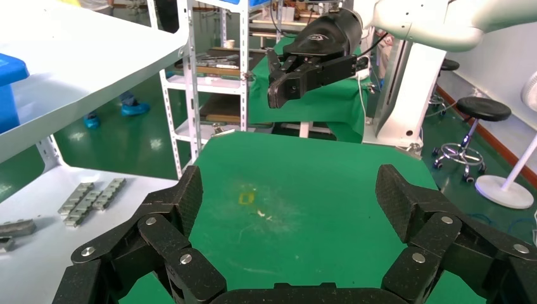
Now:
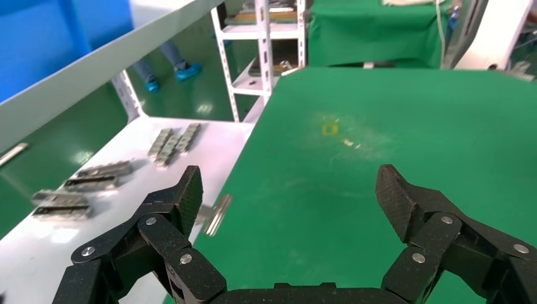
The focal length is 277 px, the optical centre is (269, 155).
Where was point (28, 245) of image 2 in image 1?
out of view
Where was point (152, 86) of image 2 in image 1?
[91, 123]
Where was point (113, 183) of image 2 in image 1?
[6, 247]
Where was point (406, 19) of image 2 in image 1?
[334, 90]
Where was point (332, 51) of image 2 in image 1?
[271, 110]
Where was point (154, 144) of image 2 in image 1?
[68, 200]
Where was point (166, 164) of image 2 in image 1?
[78, 223]
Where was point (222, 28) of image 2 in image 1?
[168, 78]
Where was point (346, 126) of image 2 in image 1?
[262, 196]
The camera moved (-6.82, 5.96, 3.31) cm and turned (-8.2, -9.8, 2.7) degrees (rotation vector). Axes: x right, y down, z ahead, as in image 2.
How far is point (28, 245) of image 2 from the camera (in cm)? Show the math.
Match in image 1: out of view, so can't triangulate
Depth by eye ≈ 51.5 cm
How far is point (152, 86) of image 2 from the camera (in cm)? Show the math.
Match in image 1: (91, 123)
Lens distortion: small
Corrected for the turn = (91, 123) rotated by (8.2, 9.8, -2.7) degrees = (147, 93)
Parallax in y = 93 - 86 = 7 px, too small to triangulate
Depth by eye ≈ 258.2 cm
